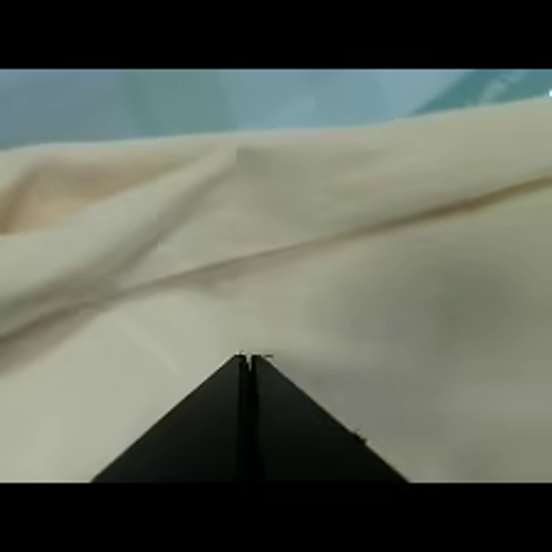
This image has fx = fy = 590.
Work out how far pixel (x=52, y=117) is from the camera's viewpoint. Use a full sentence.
From the viewpoint of this photo, pixel (x=52, y=117) is 19.5 centimetres away.
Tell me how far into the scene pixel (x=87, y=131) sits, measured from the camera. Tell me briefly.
The camera sees pixel (x=87, y=131) at a depth of 20.1 centimetres.
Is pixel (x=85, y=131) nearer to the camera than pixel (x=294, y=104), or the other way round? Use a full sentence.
In the depth comparison of pixel (x=294, y=104) and pixel (x=85, y=131), the closer one is pixel (x=85, y=131).
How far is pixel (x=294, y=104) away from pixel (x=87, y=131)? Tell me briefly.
The distance of pixel (x=294, y=104) from pixel (x=87, y=131) is about 9.0 centimetres.
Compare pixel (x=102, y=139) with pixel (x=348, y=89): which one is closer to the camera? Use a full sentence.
Between pixel (x=348, y=89) and pixel (x=102, y=139), the nearer to the camera turns out to be pixel (x=102, y=139).
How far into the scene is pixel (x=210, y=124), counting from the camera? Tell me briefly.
The camera's distance to pixel (x=210, y=124) comes out to 22.8 centimetres.
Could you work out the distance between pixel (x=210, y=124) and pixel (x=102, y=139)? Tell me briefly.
The Euclidean distance from pixel (x=210, y=124) to pixel (x=102, y=139) measures 4.4 centimetres.
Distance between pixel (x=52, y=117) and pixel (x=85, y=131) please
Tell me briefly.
The distance from pixel (x=52, y=117) to pixel (x=85, y=131) is 1.1 centimetres.
